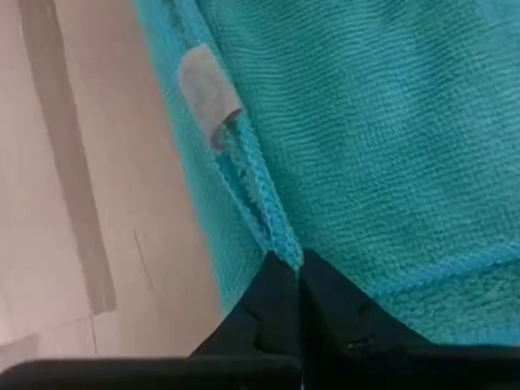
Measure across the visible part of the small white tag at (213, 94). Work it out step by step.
Actual span ~ 1.4 cm
Opposite edges: (189, 108), (231, 85)
Span in pixels = sqrt((231 - 189)**2 + (108 - 85)**2) = 48 px
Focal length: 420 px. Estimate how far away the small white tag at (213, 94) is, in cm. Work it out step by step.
Distance = focal length * actual span / span in pixels = 420 * 1.4 / 48 = 12.2 cm
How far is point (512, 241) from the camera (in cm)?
10.1
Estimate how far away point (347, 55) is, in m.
0.121
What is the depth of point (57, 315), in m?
0.123
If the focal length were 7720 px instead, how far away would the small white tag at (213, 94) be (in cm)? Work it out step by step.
Distance = focal length * actual span / span in pixels = 7720 * 1.4 / 48 = 225.2 cm
